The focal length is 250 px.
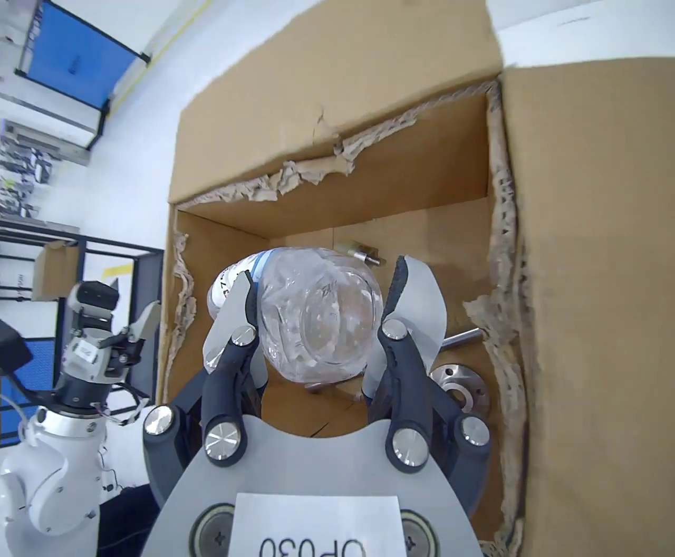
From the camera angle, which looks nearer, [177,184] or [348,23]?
[348,23]

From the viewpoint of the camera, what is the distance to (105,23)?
2.25 meters

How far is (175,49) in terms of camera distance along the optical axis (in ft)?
7.50

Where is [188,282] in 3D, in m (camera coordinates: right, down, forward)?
(-0.146, 0.017, 0.274)

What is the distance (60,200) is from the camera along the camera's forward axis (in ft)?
10.60

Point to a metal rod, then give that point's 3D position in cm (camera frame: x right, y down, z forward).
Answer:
(461, 338), at (13.5, 6.9, 23.5)

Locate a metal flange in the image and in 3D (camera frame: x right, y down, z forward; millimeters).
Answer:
(459, 388), at (132, 117, 231)

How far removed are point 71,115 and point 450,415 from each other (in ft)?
15.75

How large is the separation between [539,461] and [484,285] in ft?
0.56

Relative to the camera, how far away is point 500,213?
0.11m

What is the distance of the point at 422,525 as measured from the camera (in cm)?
4.4

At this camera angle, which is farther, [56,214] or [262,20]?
[56,214]

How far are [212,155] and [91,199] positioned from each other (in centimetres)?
405.6

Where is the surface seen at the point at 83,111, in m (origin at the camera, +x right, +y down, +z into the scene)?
(-3.133, -2.057, 3.087)

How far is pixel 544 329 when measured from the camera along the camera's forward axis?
0.10m

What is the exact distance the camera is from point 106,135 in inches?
123.02

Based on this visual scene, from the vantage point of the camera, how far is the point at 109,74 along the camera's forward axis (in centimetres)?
280.4

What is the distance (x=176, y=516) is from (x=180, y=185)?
0.28 m

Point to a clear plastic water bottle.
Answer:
(316, 321)

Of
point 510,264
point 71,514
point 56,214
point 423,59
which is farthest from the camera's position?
point 56,214
